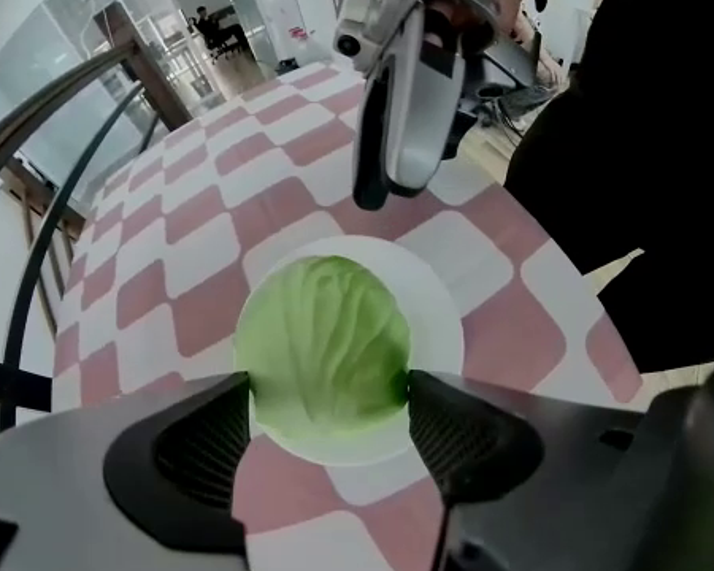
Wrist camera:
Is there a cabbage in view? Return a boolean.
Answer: True
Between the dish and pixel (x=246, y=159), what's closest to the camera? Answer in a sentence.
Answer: Comparing how far the dish and pixel (x=246, y=159) are from the camera, the nearer is the dish.
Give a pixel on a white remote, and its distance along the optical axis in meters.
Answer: This photo doesn't show any white remote.
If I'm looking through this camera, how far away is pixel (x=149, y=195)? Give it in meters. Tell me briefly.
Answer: The distance between the lens and pixel (x=149, y=195) is 0.271 m.
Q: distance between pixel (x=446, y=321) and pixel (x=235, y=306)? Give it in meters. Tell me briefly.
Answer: The Euclidean distance from pixel (x=446, y=321) to pixel (x=235, y=306) measures 0.157 m.
